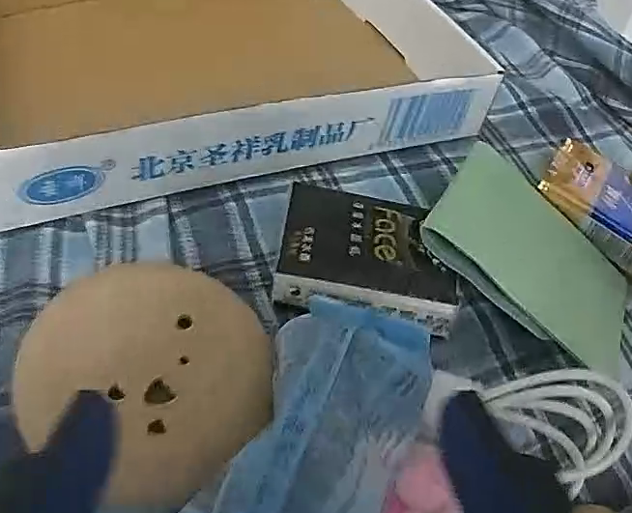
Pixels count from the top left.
estimated 3D distance, the point at <520, 88> to the point at <347, 501> = 0.27 meters
the point at <166, 198> distance to camera = 0.23 meters
more remote of the point at <510, 204> and the point at <347, 501> = the point at <510, 204>
the point at <243, 251> distance from viewpoint = 0.22 meters
camera-to-point at <520, 88> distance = 0.32 meters
depth of the point at <421, 153> = 0.28 meters
the point at <519, 136> distance from lens = 0.30 meters
